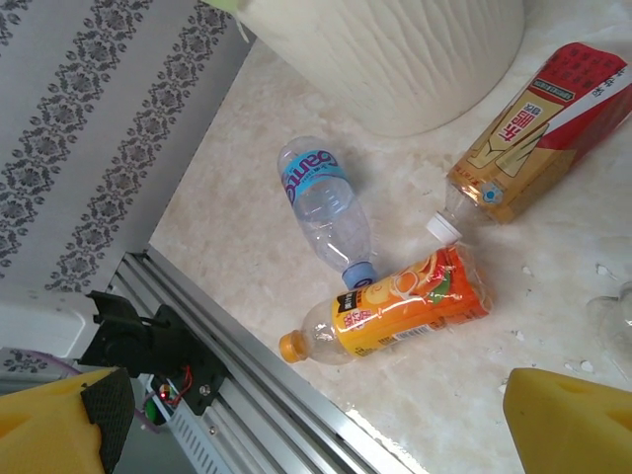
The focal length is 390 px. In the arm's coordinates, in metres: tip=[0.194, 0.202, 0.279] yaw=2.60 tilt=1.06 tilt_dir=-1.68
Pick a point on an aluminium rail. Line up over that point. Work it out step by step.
Aluminium rail: pixel (268, 394)
Spot straight below the gripper: (534, 415)
Offset right in the picture ≈ -0.276 m
Offset up in the picture ≈ 0.031 m
Picture right, in the arm's axes = (cos(yaw), sin(yaw)) = (cos(2.60), sin(2.60)) = (-0.857, 0.516)
Picture up, in the arm's axes = (-sin(yaw), cos(yaw)) = (-0.516, -0.857)
Move = offset right × picture right + offset up × picture up = -0.276 × (-0.857, 0.516) + 0.031 × (-0.516, -0.857) = (0.221, -0.169) m
Goal = tip + move = (0.194, 0.202) + (0.221, -0.169) = (0.415, 0.033) m
Distance to move = √(0.221² + (-0.169)²) = 0.278 m
Already lined up (within 0.02 m)? 0.278 ≥ 0.02, so no
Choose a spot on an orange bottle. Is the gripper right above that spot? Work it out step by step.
Orange bottle: pixel (399, 307)
Spot straight below the gripper: (534, 415)
Offset right in the picture ≈ -0.071 m
Offset up in the picture ≈ 0.082 m
Picture right, in the arm's axes = (cos(yaw), sin(yaw)) = (cos(2.60), sin(2.60)) = (-0.857, 0.516)
Picture up, in the arm's axes = (-sin(yaw), cos(yaw)) = (-0.516, -0.857)
Move = offset right × picture right + offset up × picture up = -0.071 × (-0.857, 0.516) + 0.082 × (-0.516, -0.857) = (0.019, -0.107) m
Goal = tip + move = (0.194, 0.202) + (0.019, -0.107) = (0.213, 0.095) m
Distance to move = √(0.019² + (-0.107)²) = 0.109 m
Lined up (within 0.02 m)? 0.109 ≥ 0.02, so no
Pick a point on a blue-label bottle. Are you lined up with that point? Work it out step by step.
Blue-label bottle: pixel (321, 201)
Spot straight below the gripper: (534, 415)
Offset right in the picture ≈ -0.142 m
Offset up in the picture ≈ 0.206 m
Picture right, in the arm's axes = (cos(yaw), sin(yaw)) = (cos(2.60), sin(2.60)) = (-0.857, 0.516)
Picture up, in the arm's axes = (-sin(yaw), cos(yaw)) = (-0.516, -0.857)
Move = offset right × picture right + offset up × picture up = -0.142 × (-0.857, 0.516) + 0.206 × (-0.516, -0.857) = (0.015, -0.250) m
Goal = tip + move = (0.194, 0.202) + (0.015, -0.250) = (0.209, -0.048) m
Distance to move = √(0.015² + (-0.250)²) = 0.250 m
Lined up (within 0.02 m)? 0.250 ≥ 0.02, so no
